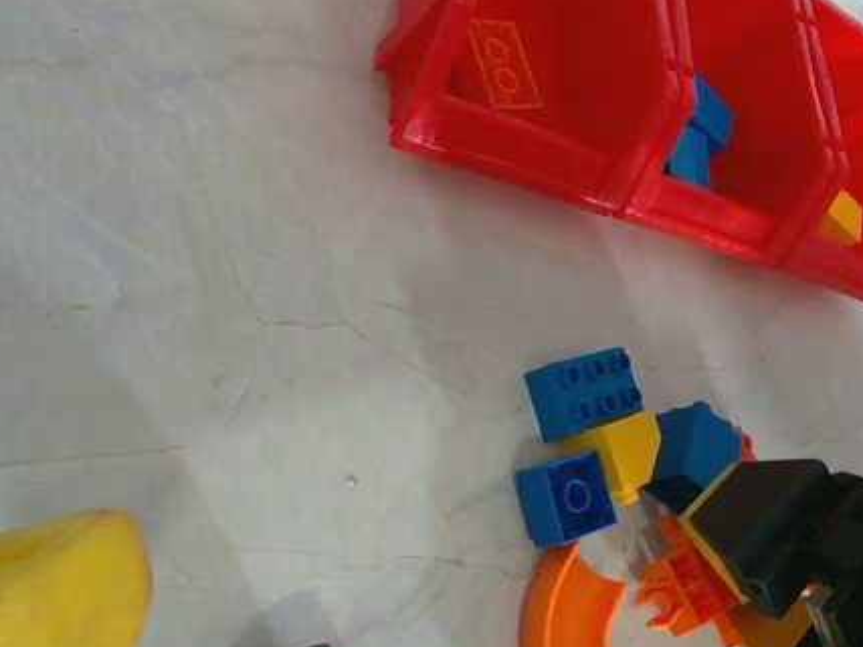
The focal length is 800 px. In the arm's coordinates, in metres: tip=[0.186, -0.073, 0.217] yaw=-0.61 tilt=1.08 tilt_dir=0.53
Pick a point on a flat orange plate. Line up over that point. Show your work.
Flat orange plate: at (504, 67)
Where the gripper would land: (125, 616)
Error right in the picture ≈ 0.114 m
Error up in the picture ≈ 0.244 m
Picture right, in the arm's axes = (cos(yaw), sin(yaw)) = (cos(-0.61), sin(-0.61)) = (0.820, -0.573)
Picture up, in the arm's axes = (-sin(yaw), cos(yaw)) = (0.573, 0.820)
Move = error right × picture right + error up × picture up = 0.114 × (0.820, -0.573) + 0.244 × (0.573, 0.820) = (0.233, 0.135) m
New position = tip + move = (0.186, -0.073) + (0.233, 0.135) = (0.419, 0.062) m
Length of the move = √(0.233² + 0.135²) = 0.269 m
Lined up already (within 0.02 m)? 0.269 ≥ 0.02, so no
